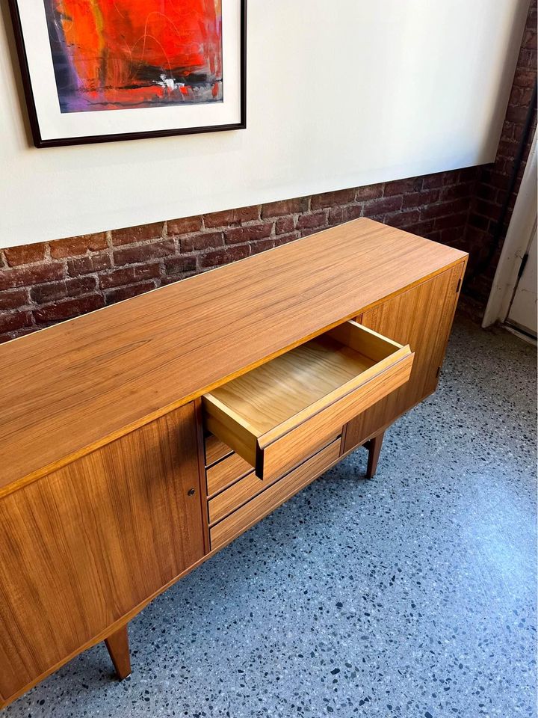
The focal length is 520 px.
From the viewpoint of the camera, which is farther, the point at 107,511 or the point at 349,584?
the point at 349,584

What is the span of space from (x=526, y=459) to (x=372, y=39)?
1.55m

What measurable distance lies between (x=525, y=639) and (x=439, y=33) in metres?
1.98

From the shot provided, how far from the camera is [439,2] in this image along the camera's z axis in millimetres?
1832

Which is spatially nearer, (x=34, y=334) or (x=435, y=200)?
(x=34, y=334)

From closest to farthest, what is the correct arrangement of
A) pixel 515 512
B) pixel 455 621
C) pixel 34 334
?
pixel 34 334 < pixel 455 621 < pixel 515 512

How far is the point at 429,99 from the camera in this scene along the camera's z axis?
1.99 metres

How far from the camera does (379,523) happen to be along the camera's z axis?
5.51 feet

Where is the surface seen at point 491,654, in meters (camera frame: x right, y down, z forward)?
(0.58, 0.77, 1.36)

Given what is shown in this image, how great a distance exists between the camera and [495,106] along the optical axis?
2262 millimetres

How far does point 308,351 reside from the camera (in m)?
1.36

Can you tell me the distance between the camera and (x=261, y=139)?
1589mm

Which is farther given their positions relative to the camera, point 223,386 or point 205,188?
point 205,188

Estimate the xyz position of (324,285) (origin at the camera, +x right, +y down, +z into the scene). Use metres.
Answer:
(0.15, -0.20, 1.43)

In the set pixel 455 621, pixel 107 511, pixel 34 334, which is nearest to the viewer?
pixel 107 511

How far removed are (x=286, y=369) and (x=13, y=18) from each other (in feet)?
3.07

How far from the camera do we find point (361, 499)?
1754 mm

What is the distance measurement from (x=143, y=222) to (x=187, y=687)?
47.4 inches

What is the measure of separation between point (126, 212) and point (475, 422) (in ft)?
4.99

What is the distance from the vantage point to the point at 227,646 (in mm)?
1356

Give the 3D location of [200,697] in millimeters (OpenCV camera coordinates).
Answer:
(-165, 814, 1260)

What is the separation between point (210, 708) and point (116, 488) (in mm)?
660

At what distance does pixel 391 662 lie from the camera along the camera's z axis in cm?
134
